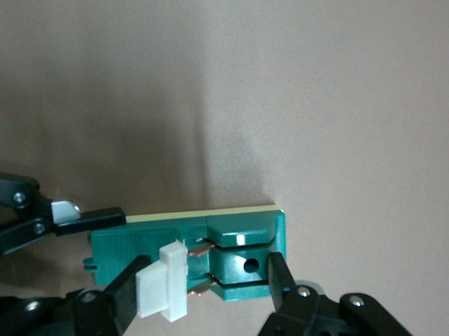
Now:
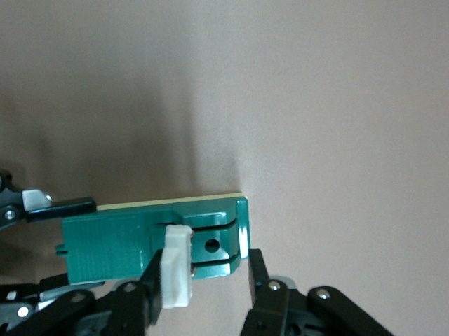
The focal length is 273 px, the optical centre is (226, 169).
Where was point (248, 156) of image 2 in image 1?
[283, 166]
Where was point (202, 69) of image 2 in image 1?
[237, 74]
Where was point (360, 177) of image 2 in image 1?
[401, 190]
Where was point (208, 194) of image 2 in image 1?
[240, 206]
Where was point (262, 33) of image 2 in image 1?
[302, 36]
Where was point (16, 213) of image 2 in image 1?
[45, 226]
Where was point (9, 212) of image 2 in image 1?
[38, 225]
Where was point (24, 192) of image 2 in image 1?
[53, 204]
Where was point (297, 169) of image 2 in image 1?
[334, 180]
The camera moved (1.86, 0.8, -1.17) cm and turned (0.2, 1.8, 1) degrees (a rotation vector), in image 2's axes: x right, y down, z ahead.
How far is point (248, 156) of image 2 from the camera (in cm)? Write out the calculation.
Match in image 1: (283, 166)
Lens distortion: small
With the camera's turn undone = (283, 166) rotated by (-0.2, -1.8, -1) degrees = (274, 166)
Parallax in x = 274 − 248 = 26 px
Pixels from centre = 274 − 226 = 48 px
Depth = (focal length × move right − pixels from centre × move ahead) ÷ parallax = (273 × 1.86 − 48 × (-1.17)) ÷ 26 = (507.78 − (-56.16)) ÷ 26 = 563.94 ÷ 26 = 21.7 cm
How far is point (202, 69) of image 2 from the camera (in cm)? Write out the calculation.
Match in image 1: (237, 74)
Lens distortion: small
With the camera's turn undone = (237, 74) rotated by (-0.2, -1.8, -1) degrees = (227, 75)
Parallax in x = 227 − 202 = 25 px
Pixels from centre = 227 − 226 = 1 px
Depth = (focal length × move right − pixels from centre × move ahead) ÷ parallax = (273 × 1.86 − 1 × (-1.17)) ÷ 25 = (507.78 − (-1.17)) ÷ 25 = 508.95 ÷ 25 = 20.4 cm
